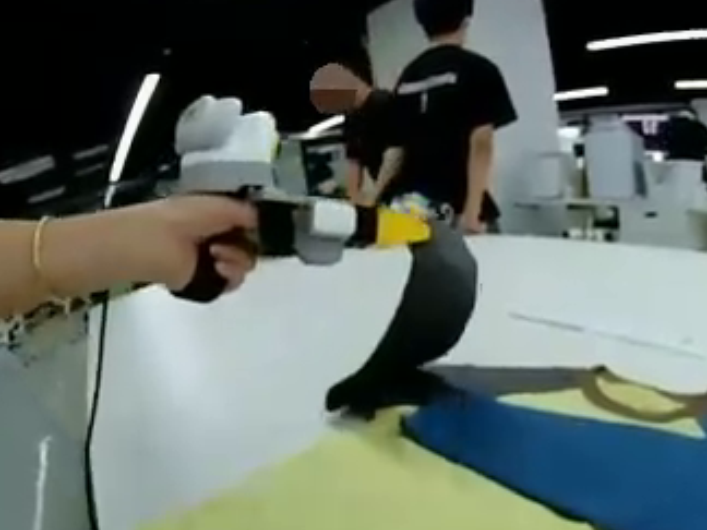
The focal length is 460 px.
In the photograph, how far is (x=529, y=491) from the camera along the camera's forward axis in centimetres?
26.0

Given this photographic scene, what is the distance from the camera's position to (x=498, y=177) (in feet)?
9.569

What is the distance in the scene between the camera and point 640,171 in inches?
88.60

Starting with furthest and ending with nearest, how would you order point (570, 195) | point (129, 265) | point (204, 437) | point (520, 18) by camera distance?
1. point (520, 18)
2. point (570, 195)
3. point (204, 437)
4. point (129, 265)

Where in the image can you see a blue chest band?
(607, 472)

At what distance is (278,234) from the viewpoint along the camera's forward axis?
31.9 centimetres

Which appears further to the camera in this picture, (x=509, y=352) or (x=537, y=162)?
(x=537, y=162)

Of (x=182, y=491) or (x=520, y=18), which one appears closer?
(x=182, y=491)

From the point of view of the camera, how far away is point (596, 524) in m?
0.214

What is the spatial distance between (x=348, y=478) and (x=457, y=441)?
0.299 ft

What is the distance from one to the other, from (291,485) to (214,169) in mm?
240

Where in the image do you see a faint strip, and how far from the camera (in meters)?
(596, 332), 0.516 meters

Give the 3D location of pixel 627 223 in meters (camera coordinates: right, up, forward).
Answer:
(1.474, 0.286, 2.228)

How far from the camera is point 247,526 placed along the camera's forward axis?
28.5 cm

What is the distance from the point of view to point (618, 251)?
37.89 inches

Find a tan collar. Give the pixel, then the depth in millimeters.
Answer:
(640, 400), 340 millimeters

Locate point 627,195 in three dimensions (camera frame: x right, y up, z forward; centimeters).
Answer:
(149.1, 45.4, 225.4)

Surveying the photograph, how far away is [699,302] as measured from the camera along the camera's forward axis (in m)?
0.558

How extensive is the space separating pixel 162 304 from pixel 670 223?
2361 millimetres

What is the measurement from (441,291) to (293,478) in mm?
193
